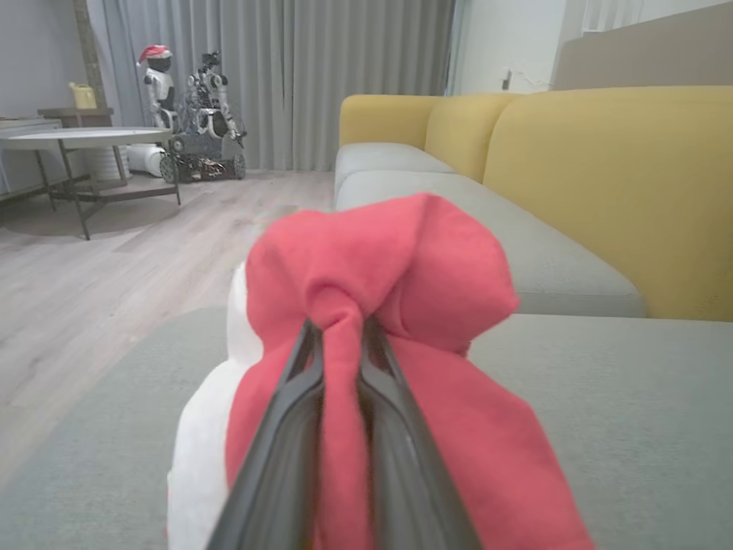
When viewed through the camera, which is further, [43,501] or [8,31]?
[8,31]

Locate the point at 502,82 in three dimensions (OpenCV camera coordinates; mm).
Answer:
(796, -1127, 2271)

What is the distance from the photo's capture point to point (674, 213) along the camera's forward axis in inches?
27.06

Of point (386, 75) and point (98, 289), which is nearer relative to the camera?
point (98, 289)

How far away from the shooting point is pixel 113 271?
139.3 centimetres

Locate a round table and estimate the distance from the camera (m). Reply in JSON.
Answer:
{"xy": [83, 137], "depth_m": 1.597}

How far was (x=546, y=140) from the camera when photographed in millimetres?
1147

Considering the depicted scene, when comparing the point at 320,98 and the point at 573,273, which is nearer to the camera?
the point at 573,273

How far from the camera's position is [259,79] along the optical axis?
3435mm

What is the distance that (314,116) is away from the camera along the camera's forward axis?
360.5 centimetres

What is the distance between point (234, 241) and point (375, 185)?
2.722ft

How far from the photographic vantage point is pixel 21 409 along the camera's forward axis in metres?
0.745

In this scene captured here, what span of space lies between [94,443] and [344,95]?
12.273ft

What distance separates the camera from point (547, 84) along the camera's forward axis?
1.770 metres

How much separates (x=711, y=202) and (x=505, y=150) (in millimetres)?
883

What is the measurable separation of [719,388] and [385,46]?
3.750 metres

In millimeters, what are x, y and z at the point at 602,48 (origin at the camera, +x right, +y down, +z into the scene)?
(856, -825, 1413)

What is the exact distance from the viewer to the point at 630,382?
360 millimetres
